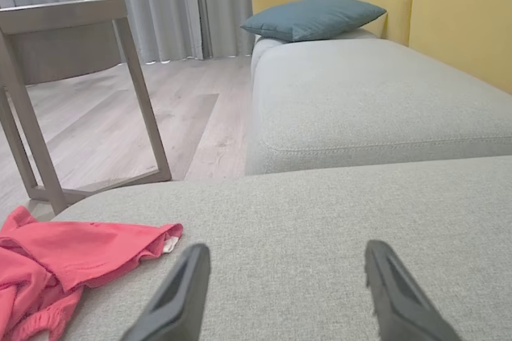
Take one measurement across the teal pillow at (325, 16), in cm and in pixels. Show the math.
True size ≈ 64.2 cm
Edge pixels: (242, 27), (384, 9)
Apparent size = √((384 − 242)² + (27 − 9)²) = 143 px
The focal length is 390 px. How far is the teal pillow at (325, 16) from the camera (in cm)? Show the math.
Depth = focal length × true size / apparent size = 390 × 64.2 / 143 = 175.1 cm
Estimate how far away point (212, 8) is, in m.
3.405
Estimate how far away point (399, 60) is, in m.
1.108
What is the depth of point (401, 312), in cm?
8.0
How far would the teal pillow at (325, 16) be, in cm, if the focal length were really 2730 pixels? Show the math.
Depth = focal length × true size / apparent size = 2730 × 64.2 / 143 = 1225.6 cm
